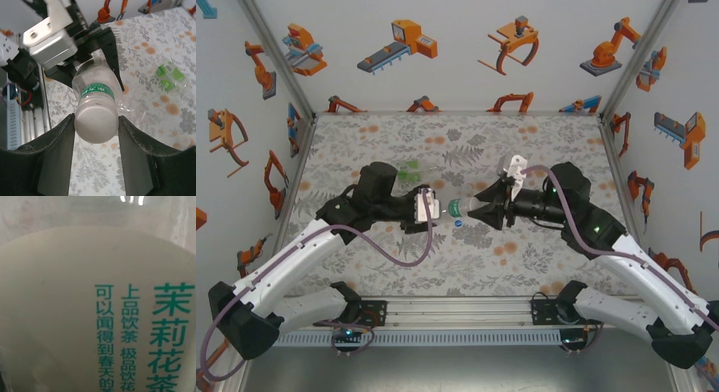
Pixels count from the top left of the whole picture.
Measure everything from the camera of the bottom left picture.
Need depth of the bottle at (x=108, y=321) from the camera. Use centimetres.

6.0

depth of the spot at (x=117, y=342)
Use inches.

2.5

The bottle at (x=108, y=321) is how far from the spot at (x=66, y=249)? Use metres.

0.017

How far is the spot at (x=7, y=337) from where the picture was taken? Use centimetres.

7.0

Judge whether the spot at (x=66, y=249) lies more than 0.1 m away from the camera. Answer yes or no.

No

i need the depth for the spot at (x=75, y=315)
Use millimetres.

61

